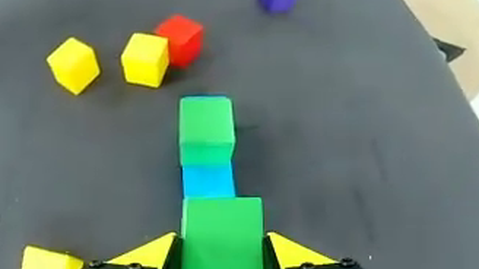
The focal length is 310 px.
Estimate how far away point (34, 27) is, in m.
0.276
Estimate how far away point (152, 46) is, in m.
0.236
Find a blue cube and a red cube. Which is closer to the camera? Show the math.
Blue cube: pixel (205, 180), depth ≈ 18.3 cm
Red cube: pixel (183, 32), depth ≈ 25.0 cm
Comparison: 18.3 < 25.0
Answer: blue cube
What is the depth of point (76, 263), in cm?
15.8
